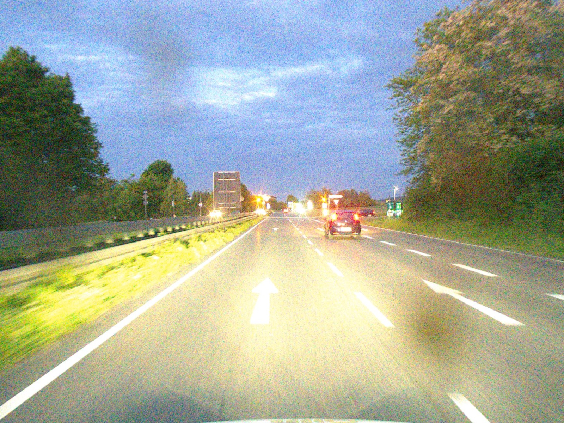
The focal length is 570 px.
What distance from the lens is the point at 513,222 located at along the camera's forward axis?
30342 mm

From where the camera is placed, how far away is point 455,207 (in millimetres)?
42429

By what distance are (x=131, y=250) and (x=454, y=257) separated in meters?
10.8

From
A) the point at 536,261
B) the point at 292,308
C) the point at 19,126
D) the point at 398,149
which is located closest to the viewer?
the point at 292,308

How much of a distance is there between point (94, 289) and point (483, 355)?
18.8 ft

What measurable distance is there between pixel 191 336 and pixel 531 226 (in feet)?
84.8

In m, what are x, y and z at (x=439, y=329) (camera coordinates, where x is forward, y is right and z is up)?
(7.49, 2.08, -1.48)

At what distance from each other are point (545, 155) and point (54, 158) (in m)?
32.1

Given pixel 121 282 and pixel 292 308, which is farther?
pixel 121 282

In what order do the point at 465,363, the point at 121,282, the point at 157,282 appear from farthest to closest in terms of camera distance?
1. the point at 157,282
2. the point at 121,282
3. the point at 465,363

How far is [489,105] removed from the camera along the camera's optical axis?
36136 mm

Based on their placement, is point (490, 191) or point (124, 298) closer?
point (124, 298)

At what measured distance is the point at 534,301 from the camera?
9664 mm

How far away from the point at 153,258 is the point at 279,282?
3615 mm

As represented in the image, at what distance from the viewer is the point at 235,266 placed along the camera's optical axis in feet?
51.3

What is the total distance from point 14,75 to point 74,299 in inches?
1380

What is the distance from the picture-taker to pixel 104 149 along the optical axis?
165 feet

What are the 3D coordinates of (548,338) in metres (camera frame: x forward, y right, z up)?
(6.91, 3.24, -1.47)

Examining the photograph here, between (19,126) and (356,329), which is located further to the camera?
(19,126)

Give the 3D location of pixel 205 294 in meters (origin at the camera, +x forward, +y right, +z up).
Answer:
(10.49, -1.40, -1.46)

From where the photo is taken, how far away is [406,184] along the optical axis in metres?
50.0

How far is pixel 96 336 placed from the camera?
6.87m

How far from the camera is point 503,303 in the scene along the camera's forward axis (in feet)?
31.4
